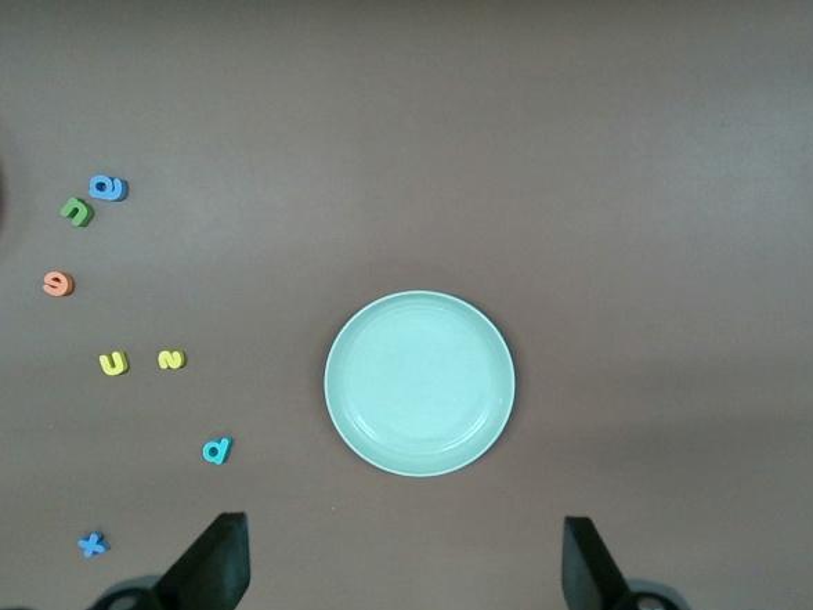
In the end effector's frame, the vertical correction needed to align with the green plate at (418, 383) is 0.041 m down.
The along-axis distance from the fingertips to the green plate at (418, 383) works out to 0.411 m.
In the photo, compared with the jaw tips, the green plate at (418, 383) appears higher.
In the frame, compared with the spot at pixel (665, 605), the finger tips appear higher.
